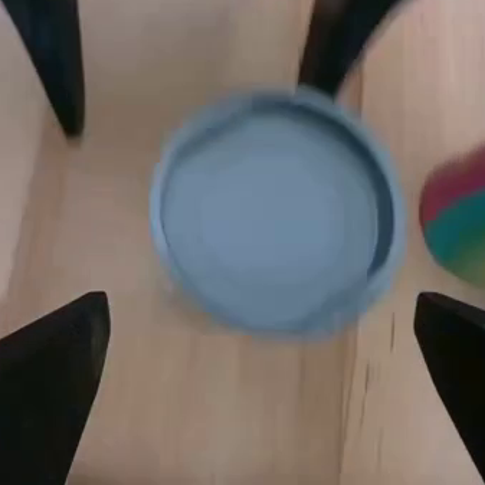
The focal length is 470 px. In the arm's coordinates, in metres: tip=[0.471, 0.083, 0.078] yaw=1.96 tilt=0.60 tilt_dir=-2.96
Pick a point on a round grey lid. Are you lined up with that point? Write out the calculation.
Round grey lid: at (275, 190)
Going straight down, the gripper lands at: (265, 310)
Offset right in the picture ≈ 0.004 m
Offset up in the picture ≈ 0.031 m
Picture right, in the arm's axes = (cos(yaw), sin(yaw)) = (cos(1.96), sin(1.96)) = (-0.379, 0.925)
Picture up, in the arm's axes = (-sin(yaw), cos(yaw)) = (-0.925, -0.379)
Move = offset right * picture right + offset up * picture up = 0.004 * (-0.379, 0.925) + 0.031 * (-0.925, -0.379) = (-0.030, -0.008) m
Target = tip + move = (0.471, 0.083) + (-0.030, -0.008) = (0.441, 0.075) m
Length of the move = sqrt((-0.030)^2 + (-0.008)^2) = 0.031 m
Lined up (within 0.02 m)? 0.031 >= 0.02, so no
